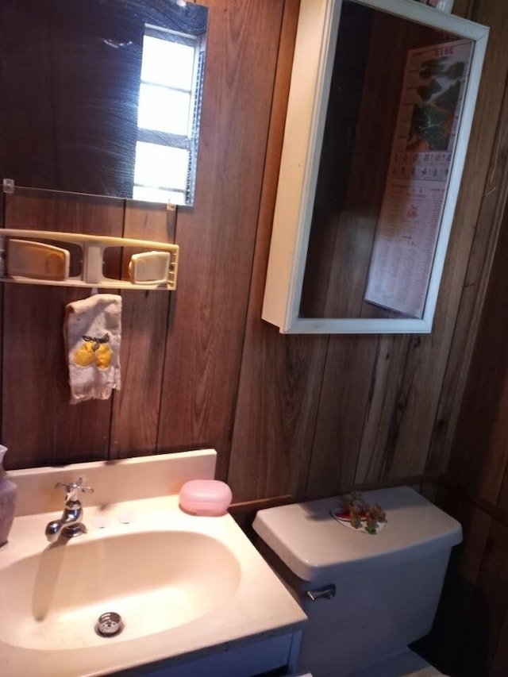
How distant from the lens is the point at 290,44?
1.09 meters

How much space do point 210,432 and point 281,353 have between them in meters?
0.24

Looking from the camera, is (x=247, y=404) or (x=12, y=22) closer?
(x=12, y=22)

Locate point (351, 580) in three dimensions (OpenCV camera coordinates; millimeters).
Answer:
(209, 520, 1201)

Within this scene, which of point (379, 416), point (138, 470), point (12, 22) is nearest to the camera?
point (12, 22)

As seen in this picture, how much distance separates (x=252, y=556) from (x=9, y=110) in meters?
0.89

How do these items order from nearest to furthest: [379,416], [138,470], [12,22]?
[12,22] < [138,470] < [379,416]

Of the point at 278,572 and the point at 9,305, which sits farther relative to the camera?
the point at 278,572

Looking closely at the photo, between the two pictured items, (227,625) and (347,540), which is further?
(347,540)

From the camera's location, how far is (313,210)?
43.7 inches

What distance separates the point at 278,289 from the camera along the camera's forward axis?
3.77 feet

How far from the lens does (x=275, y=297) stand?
45.6 inches

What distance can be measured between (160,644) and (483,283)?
3.74ft

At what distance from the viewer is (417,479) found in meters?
1.56

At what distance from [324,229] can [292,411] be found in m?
0.43

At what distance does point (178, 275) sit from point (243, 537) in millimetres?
540

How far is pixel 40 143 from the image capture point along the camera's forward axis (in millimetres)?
929

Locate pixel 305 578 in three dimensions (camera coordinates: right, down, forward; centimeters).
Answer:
(11, 49, 113)

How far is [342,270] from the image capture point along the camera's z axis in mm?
1241

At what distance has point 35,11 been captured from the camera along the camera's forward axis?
887 millimetres

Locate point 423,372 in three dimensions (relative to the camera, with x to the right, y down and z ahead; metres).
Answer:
(0.45, 0.09, 1.47)

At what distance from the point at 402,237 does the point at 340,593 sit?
801 mm

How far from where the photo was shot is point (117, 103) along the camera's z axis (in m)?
0.97
